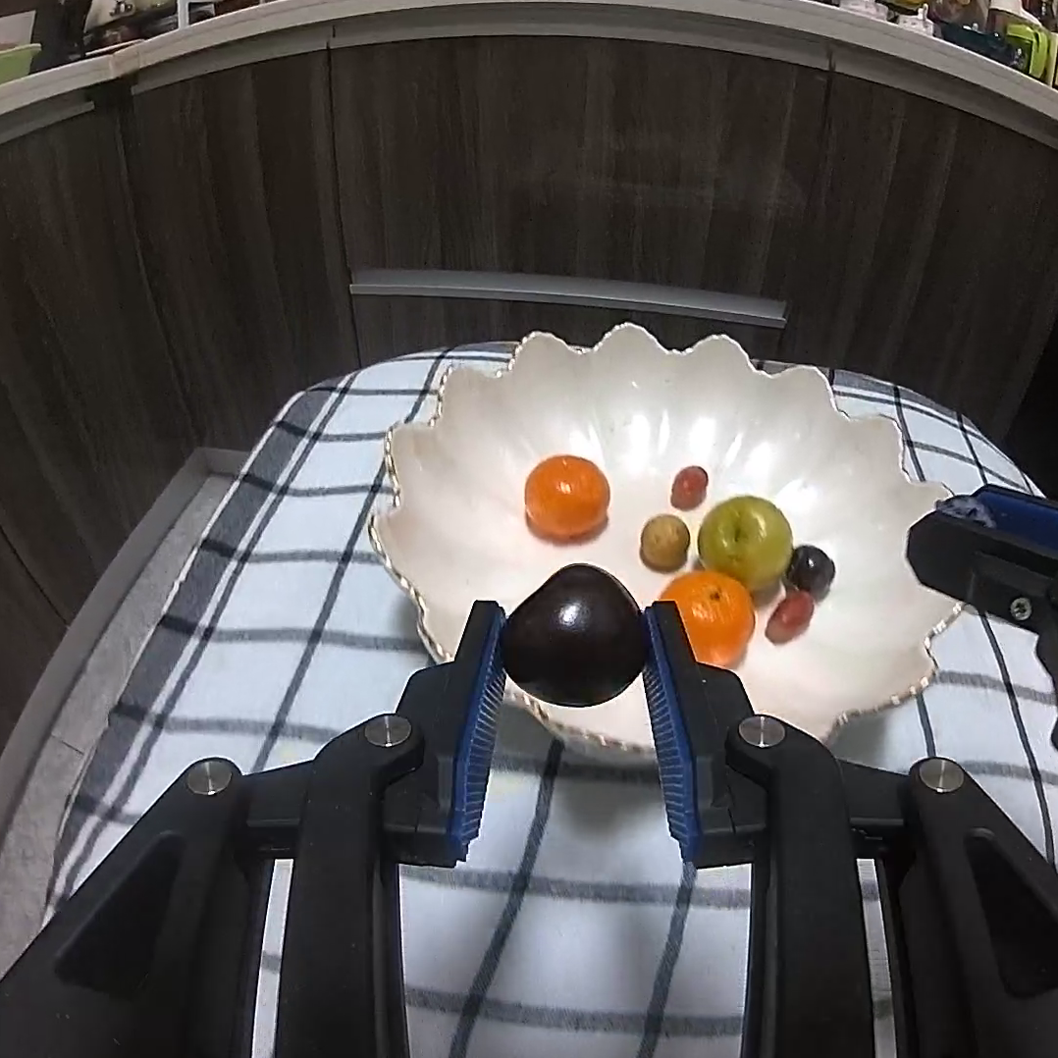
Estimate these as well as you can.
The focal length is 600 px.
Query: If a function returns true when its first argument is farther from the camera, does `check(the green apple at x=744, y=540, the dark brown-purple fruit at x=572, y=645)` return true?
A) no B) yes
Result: B) yes
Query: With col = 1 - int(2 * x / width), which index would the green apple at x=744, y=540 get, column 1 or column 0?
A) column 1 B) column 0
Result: B) column 0
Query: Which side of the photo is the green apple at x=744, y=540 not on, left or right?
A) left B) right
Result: A) left
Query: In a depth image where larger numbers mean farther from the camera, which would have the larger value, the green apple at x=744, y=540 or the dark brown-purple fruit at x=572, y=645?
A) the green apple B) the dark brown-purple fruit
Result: A) the green apple
